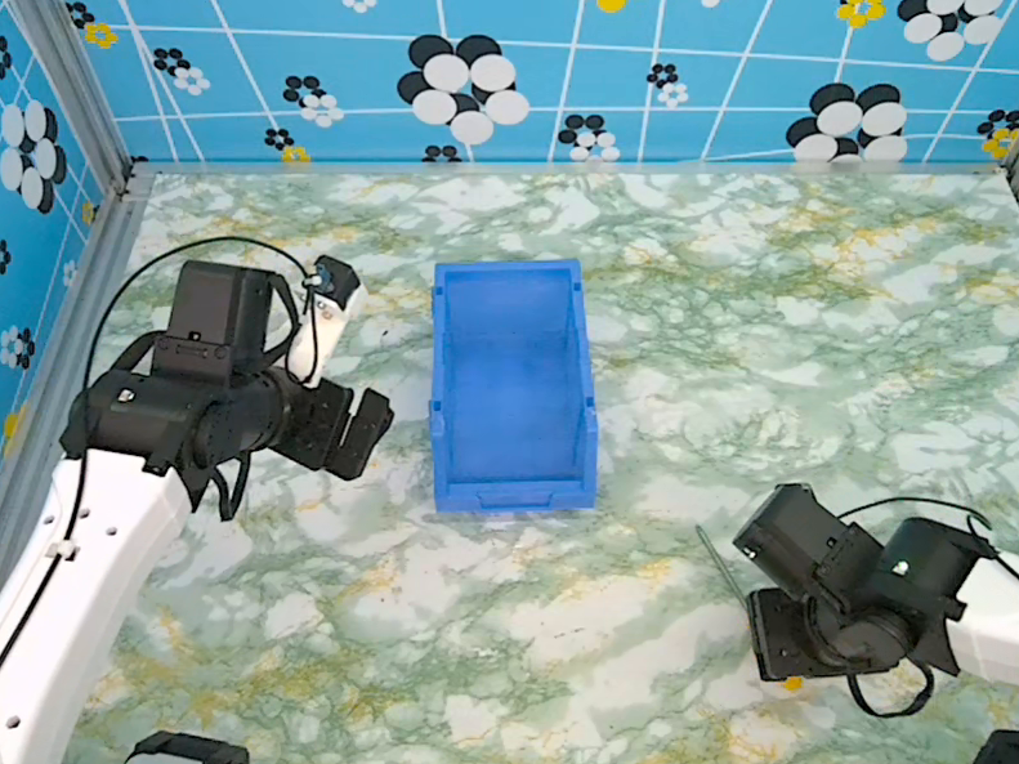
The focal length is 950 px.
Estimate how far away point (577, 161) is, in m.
1.264
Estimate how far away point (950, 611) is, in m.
0.555
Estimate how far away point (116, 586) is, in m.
0.478
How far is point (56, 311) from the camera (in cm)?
113.8
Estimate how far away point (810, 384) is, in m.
1.027
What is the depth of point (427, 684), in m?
0.834
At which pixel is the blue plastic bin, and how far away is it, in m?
(510, 378), 1.027 m
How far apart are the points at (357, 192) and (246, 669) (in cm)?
57.8
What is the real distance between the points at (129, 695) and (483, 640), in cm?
31.3
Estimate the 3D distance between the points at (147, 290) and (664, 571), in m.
0.660
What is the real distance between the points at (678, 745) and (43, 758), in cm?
54.6
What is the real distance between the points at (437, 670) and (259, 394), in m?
0.355
